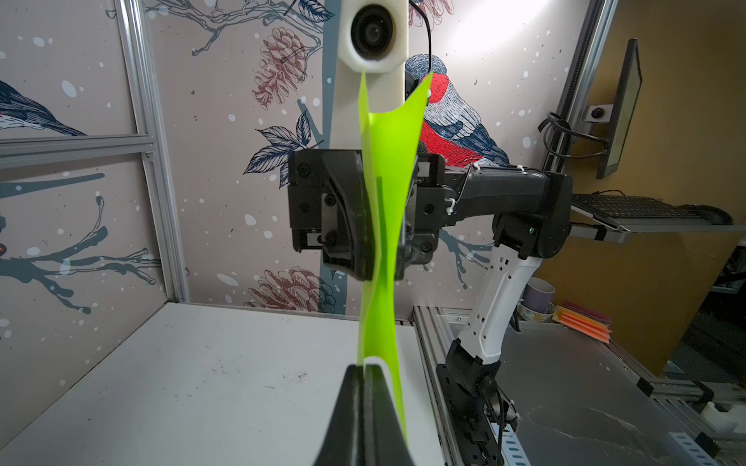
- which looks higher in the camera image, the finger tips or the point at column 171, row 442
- The finger tips are higher in the camera image.
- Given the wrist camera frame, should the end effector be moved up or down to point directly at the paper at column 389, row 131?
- I'd say up.
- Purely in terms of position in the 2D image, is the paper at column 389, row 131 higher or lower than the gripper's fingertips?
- The paper at column 389, row 131 is higher in the 2D image.
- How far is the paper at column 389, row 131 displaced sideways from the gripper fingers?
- That's 0.7 cm to the right.
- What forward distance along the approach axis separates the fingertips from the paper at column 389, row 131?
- About 3.4 cm along the axis.
